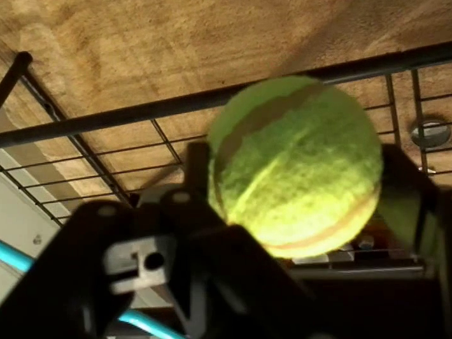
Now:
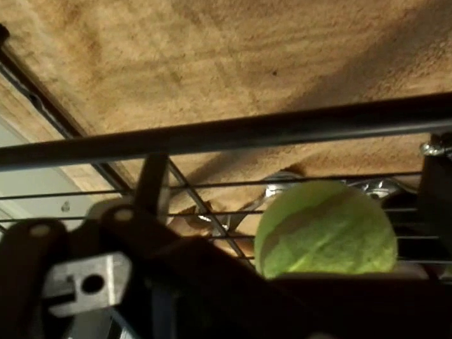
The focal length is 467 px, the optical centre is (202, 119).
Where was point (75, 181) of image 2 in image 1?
[70, 182]
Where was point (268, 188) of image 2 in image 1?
hidden
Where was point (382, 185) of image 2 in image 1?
hidden
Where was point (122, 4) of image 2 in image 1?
[118, 36]
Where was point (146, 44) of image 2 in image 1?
[133, 64]
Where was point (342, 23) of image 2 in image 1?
[264, 47]
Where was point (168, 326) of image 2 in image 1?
on the gripper
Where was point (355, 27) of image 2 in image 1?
[272, 49]
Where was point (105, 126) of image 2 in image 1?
hidden
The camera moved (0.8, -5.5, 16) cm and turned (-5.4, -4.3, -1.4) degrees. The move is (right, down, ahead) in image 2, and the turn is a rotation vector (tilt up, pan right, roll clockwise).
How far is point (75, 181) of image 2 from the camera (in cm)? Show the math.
In image 1: (70, 182)
Lens distortion: small
Without the rotation = (70, 182) rotated by (5.4, 4.3, 1.4) degrees = (107, 134)
Disparity in y = 134 − 181 = -47 px
Pixels from centre = 134 − 119 = 15 px
Depth = (focal length × move down − pixels from centre × move ahead) / disparity = (467 × (-5.5) − 15 × 16) / (-47) = (-2568.5 − 240) / (-47) = -2808.5 / (-47) = 59.8 cm
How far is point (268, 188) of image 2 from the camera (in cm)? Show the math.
In image 1: hidden, so can't triangulate
Depth by eye ≈ 49.0 cm
